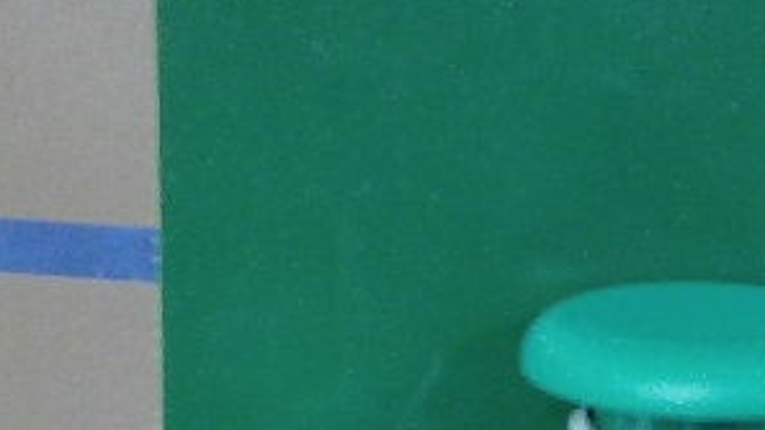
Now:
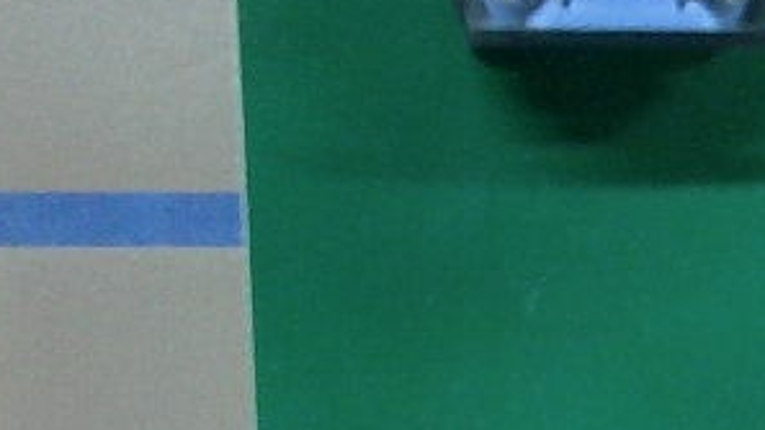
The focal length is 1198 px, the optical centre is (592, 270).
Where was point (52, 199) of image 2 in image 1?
[28, 228]
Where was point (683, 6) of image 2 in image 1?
moved
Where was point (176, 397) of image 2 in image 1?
out of view
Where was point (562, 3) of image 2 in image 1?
moved
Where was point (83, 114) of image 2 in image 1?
[61, 145]
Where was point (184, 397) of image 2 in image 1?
out of view
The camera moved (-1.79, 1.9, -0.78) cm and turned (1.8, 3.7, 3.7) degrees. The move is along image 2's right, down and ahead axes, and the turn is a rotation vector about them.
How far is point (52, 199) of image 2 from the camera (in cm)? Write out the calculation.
In image 1: (28, 228)
Lens distortion: small
Without the rotation = (28, 228) rotated by (-1.8, -3.7, -3.7) degrees = (-70, 305)
Shift in x = -70 - 52 = -122 px
Pixels from centre = -70 - 592 = -662 px
Depth = (focal length * move right - pixels from centre * move ahead) / shift = (1198 * (-1.79) - (-662) * (-0.78)) / (-122) = (-2144.42 - 516.36) / (-122) = -2660.78 / (-122) = 21.8 cm
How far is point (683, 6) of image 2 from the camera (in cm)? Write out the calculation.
In image 1: it moved, so can't triangulate
Depth: about 12.8 cm
